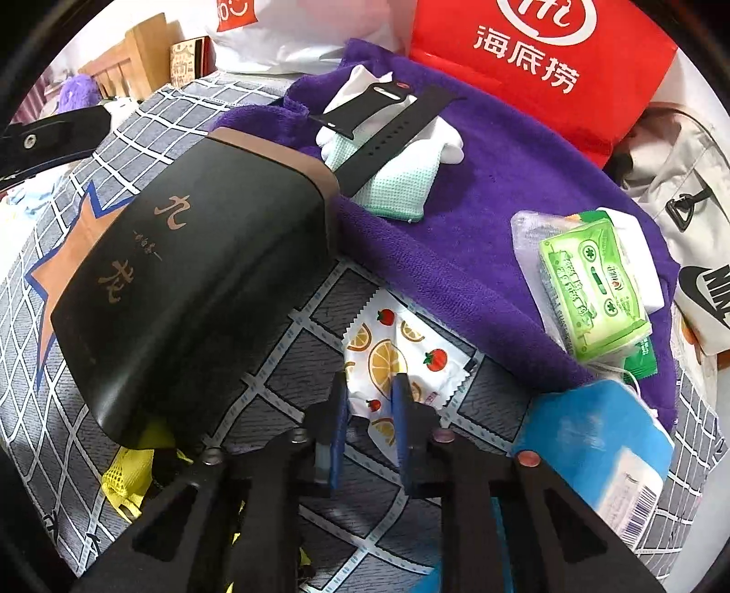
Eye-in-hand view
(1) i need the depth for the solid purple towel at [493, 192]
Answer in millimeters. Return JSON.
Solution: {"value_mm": 174}
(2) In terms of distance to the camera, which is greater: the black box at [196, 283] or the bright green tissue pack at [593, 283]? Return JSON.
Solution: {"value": "bright green tissue pack"}
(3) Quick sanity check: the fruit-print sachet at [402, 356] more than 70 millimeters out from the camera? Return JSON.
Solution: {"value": true}
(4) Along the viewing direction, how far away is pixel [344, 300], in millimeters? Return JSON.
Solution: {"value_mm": 137}
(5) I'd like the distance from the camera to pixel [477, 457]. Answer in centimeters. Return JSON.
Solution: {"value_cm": 6.9}
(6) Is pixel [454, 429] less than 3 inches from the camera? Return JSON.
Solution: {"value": false}
